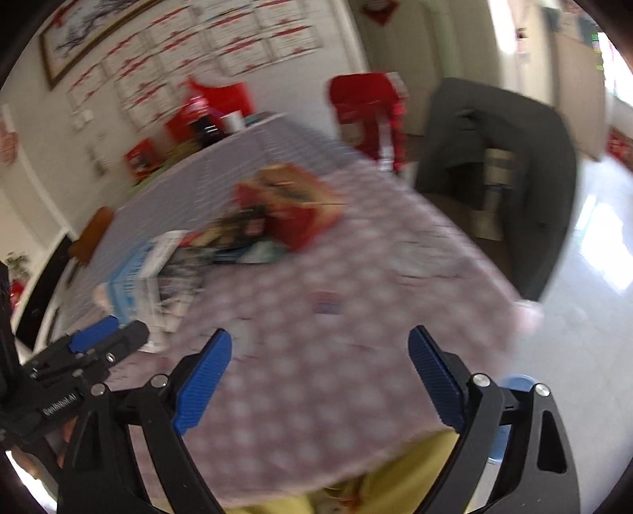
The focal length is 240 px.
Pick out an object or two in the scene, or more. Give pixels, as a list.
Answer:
- wall papers (237, 35)

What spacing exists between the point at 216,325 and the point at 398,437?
7.73 inches

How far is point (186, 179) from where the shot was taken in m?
0.633

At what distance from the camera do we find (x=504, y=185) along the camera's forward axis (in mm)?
451

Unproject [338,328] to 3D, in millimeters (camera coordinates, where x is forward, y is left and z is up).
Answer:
(192, -16, -51)

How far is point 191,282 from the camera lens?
0.898 feet

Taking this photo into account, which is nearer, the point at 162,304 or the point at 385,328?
the point at 385,328

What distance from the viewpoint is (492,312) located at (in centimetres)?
15.4

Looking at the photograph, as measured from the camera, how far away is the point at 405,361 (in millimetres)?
157

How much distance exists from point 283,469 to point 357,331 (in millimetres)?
124

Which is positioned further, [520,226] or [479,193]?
[479,193]

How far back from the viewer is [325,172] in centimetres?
36.9

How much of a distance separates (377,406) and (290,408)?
0.063m

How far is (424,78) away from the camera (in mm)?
1477

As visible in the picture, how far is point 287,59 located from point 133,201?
1.058 m

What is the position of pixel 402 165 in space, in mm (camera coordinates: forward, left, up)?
(915, -353, 418)

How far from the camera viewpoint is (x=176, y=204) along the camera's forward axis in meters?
0.516

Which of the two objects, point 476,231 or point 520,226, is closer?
point 520,226
